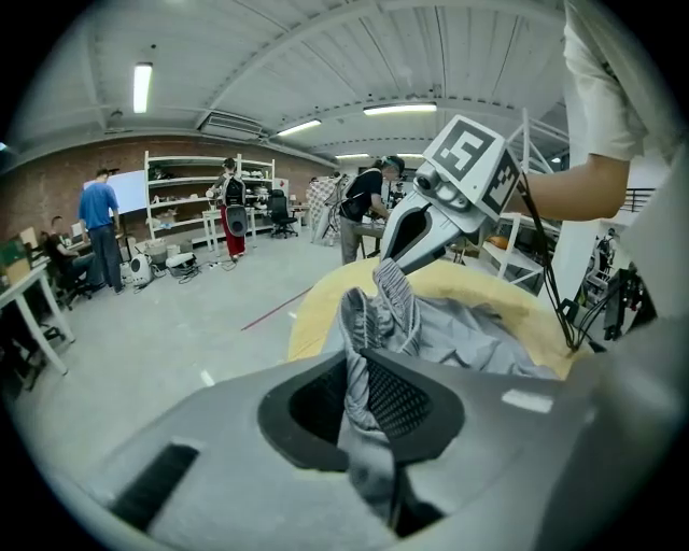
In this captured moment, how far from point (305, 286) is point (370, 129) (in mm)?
4273

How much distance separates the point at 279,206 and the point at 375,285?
4.34 metres

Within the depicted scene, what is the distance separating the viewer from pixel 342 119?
116.15 inches

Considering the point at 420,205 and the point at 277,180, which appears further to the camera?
the point at 277,180

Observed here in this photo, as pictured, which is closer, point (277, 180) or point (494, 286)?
point (494, 286)

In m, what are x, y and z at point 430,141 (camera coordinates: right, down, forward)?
(2.148, -3.520, 3.457)

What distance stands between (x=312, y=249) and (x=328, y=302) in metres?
2.97

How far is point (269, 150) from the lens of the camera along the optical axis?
12.521ft

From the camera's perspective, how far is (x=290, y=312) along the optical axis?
4.308 feet

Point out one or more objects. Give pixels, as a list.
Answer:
- grey cloth [373, 324]

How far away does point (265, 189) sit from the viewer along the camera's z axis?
3742mm

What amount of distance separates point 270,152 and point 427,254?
5.62 metres

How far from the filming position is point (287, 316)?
1.26m

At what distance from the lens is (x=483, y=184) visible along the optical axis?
0.364ft

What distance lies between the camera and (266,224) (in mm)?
4434

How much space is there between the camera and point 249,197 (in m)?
3.46

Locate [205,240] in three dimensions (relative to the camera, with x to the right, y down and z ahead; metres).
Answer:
(-3.195, -0.675, 2.847)
